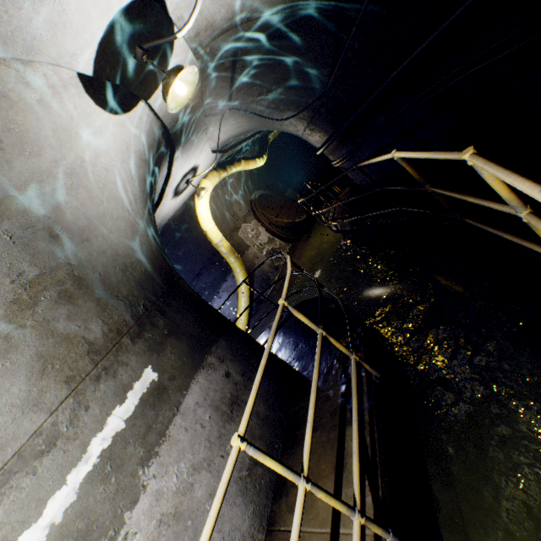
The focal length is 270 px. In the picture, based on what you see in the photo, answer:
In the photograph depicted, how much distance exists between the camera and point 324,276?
8.65 m

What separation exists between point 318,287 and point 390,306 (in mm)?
2168

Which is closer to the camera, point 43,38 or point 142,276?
point 43,38

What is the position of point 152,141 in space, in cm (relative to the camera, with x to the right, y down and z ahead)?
(-172, -188, 395)

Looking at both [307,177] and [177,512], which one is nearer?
[177,512]

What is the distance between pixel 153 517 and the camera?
7.27 feet

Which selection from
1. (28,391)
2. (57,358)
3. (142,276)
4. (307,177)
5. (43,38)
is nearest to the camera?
(43,38)

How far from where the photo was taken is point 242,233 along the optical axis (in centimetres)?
1090

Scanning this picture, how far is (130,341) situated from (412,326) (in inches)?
153

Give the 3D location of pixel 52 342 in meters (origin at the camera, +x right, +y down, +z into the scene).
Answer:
(-1.85, 0.61, 2.30)

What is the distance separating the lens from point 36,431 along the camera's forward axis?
203 centimetres

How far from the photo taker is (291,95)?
5.29 m

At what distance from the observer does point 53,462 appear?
203 centimetres

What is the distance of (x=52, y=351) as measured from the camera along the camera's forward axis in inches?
89.7

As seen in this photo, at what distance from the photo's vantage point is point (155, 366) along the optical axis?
114 inches

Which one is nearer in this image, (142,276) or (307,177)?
(142,276)

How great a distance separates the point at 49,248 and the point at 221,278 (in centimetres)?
739

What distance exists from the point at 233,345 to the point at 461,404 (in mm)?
2725

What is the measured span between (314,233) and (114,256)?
1064 cm

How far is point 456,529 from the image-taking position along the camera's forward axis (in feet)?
7.20

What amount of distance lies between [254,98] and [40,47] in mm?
4203

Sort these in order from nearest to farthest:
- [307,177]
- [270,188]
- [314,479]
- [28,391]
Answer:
[28,391] → [314,479] → [270,188] → [307,177]

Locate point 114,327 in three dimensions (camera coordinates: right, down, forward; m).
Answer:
(-1.60, 0.59, 2.77)
